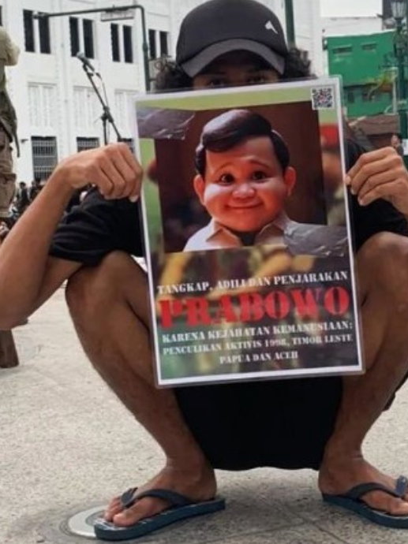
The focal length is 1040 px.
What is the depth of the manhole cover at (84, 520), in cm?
259.2
